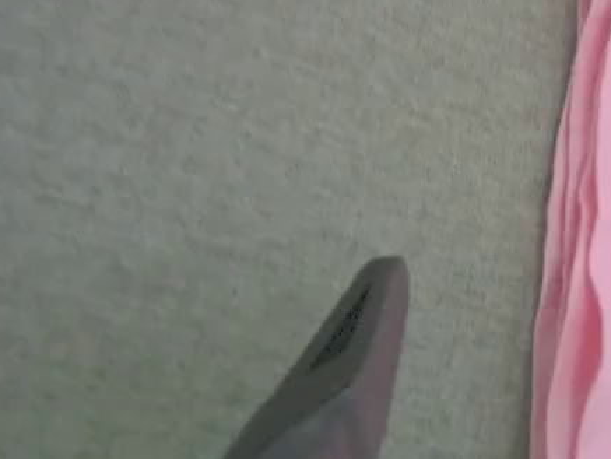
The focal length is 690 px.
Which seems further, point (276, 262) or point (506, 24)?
point (506, 24)

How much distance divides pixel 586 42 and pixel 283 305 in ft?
0.340

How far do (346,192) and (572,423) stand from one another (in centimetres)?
7.3

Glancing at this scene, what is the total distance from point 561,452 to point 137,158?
10.9cm

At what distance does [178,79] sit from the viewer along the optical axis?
160mm

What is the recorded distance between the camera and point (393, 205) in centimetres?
15.9

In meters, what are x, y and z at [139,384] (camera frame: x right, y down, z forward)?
(-0.031, 0.030, 0.147)

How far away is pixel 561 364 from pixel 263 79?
0.306ft

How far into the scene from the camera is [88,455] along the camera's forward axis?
14.3cm

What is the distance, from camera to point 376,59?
167mm

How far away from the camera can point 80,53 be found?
0.523 feet

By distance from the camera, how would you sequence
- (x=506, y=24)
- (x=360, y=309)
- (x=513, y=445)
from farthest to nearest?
(x=506, y=24) > (x=513, y=445) > (x=360, y=309)

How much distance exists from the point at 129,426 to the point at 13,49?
0.078 metres

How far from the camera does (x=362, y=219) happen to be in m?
0.158

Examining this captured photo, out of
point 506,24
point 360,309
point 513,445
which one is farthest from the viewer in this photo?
point 506,24

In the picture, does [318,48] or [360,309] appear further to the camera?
[318,48]

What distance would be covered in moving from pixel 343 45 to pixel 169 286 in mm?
67

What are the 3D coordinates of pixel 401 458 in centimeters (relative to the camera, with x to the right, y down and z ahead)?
(2.0, 4.9, 14.9)

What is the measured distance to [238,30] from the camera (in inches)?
6.48

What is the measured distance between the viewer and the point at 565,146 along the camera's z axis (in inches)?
6.51

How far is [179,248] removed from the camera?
15.3 centimetres

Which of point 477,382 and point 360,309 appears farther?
point 477,382

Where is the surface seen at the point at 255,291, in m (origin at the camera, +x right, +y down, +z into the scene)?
(-0.010, 0.013, 0.152)
